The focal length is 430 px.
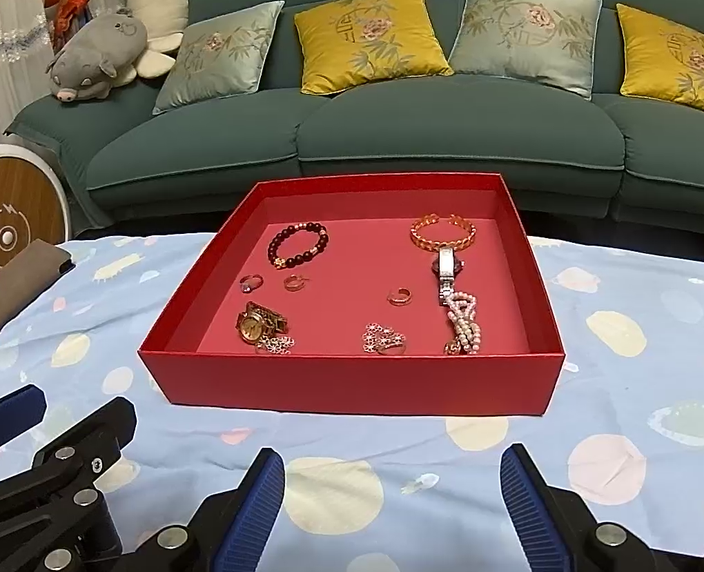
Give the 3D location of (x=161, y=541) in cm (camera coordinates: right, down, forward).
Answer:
(-4.0, 5.0, 6.8)

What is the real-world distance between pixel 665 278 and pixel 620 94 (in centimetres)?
97.7

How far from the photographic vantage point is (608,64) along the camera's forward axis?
977mm

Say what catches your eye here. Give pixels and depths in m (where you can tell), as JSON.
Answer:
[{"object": "gold watch", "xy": [260, 324], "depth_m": 0.288}, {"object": "gold bangle", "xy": [443, 232]}, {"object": "pearl strand", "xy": [462, 324]}, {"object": "dark bead bracelet", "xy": [298, 243]}, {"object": "red tray", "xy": [355, 386], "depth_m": 0.217}]

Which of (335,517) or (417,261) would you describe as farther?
(417,261)

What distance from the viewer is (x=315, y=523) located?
18.3 centimetres

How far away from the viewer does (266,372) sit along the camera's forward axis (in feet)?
0.724

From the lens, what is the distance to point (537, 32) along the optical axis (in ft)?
3.100

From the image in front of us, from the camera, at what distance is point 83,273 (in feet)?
1.416

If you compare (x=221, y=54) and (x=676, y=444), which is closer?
(x=676, y=444)

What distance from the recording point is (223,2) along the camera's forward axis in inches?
52.64

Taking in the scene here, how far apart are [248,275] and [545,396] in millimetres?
263

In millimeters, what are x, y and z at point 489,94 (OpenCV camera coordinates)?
(307, -457, 884)

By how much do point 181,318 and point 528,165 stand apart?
28.68 inches

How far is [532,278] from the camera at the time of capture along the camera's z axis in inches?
10.02

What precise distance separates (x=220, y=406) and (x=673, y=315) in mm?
338

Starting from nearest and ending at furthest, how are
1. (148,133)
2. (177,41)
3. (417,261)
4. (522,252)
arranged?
(522,252) → (417,261) → (148,133) → (177,41)

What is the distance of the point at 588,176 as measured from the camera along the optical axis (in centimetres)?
75.5
